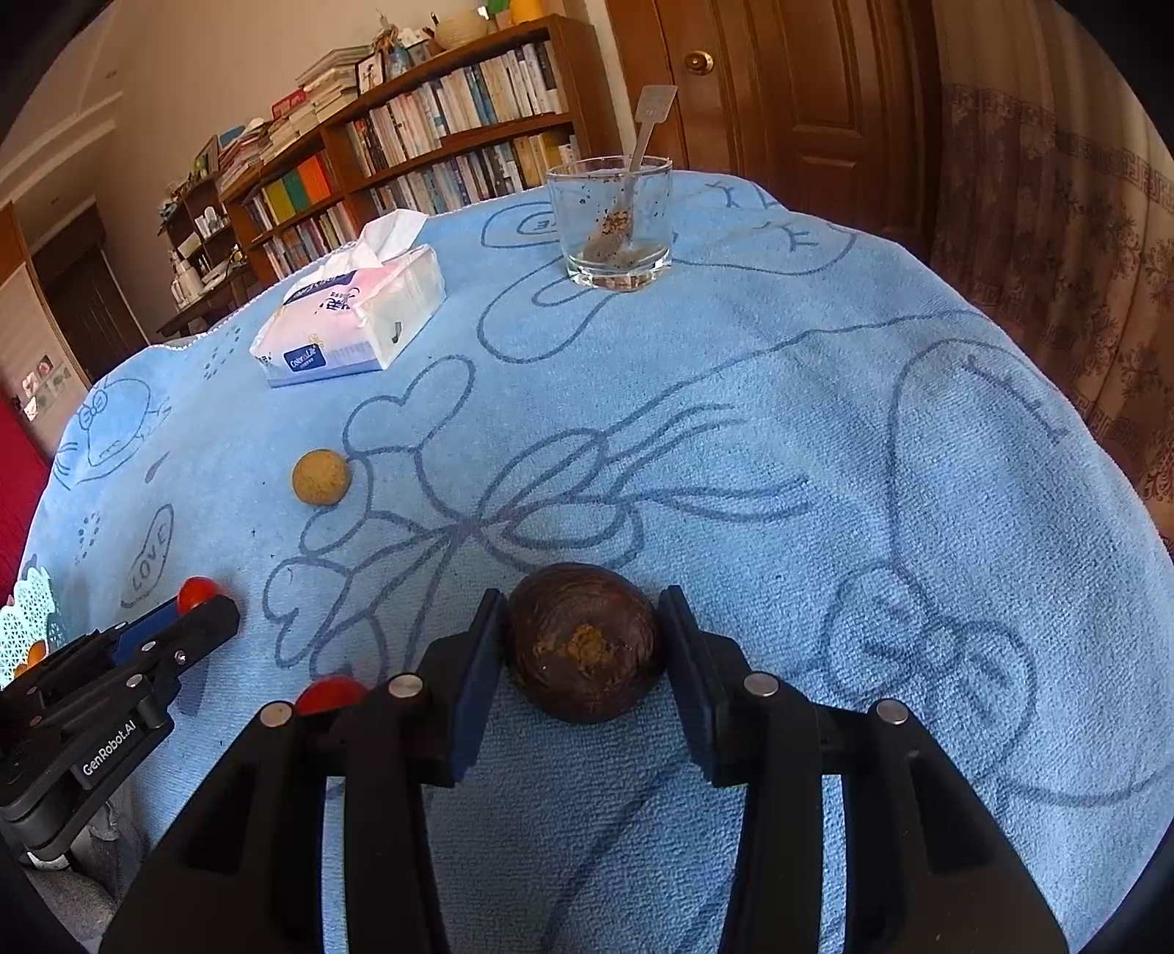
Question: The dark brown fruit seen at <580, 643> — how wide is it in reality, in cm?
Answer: Approximately 3.7 cm

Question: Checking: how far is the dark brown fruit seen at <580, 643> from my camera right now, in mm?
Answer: Approximately 100 mm

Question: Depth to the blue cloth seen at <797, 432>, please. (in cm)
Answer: Approximately 15.4 cm

